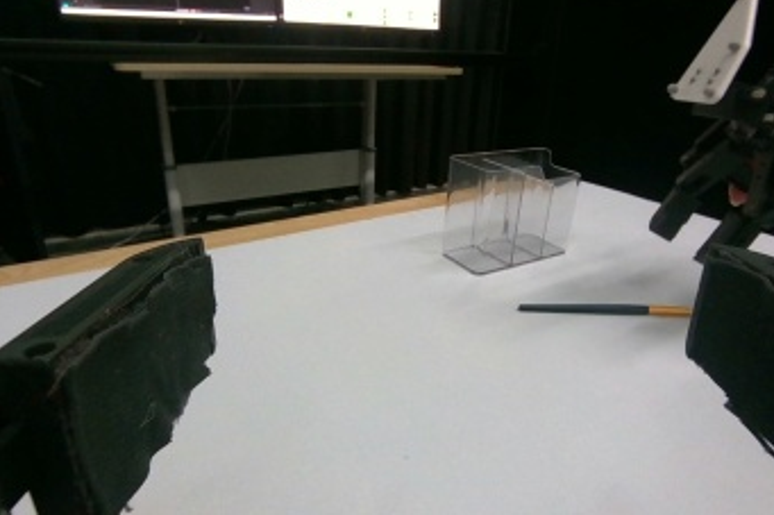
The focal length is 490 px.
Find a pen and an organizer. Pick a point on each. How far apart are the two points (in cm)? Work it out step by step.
Pen: at (532, 307), depth: about 41.0 cm
Organizer: at (511, 191), depth: about 45.0 cm
Gap in the image plane: about 10.1 cm
Depth gap = 45.0 - 41.0 = 4.0 cm
Distance = sqrt(gap in the image plane^2 + depth gap^2) = sqrt(10.1^2 + 4.0^2) = 10.9 cm
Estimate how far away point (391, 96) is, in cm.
250.1
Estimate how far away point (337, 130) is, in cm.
231.0
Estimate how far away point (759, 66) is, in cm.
114.9
